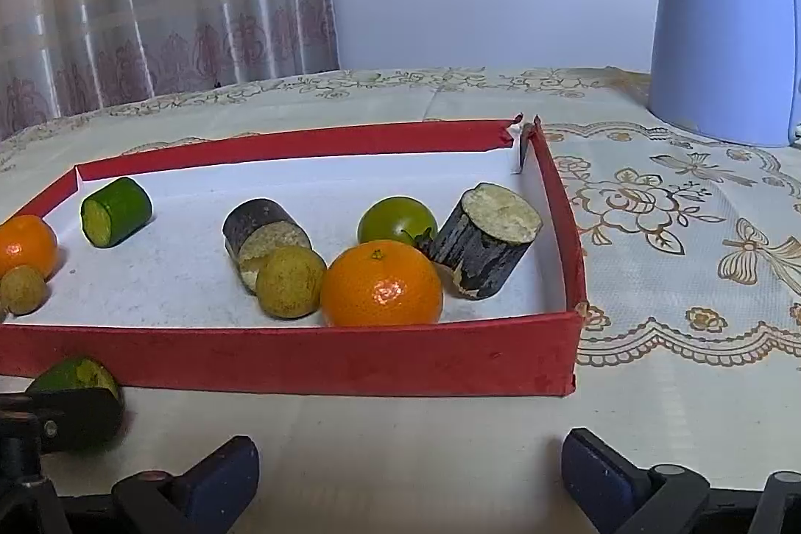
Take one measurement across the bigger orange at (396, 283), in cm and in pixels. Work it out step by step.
Physical size ≈ 4.2 cm
Endpoints: (322, 283), (440, 283)
Apparent size = 440 − 322 = 118 px
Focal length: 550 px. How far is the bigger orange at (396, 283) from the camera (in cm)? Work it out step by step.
Distance from the camera = focal length × physical size / apparent size = 550 × 4.2 / 118 = 19.6 cm
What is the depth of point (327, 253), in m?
0.263
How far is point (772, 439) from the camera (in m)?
0.152
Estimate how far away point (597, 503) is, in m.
0.111
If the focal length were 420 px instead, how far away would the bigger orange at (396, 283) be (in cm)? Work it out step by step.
Distance from the camera = focal length × physical size / apparent size = 420 × 4.2 / 118 = 14.9 cm
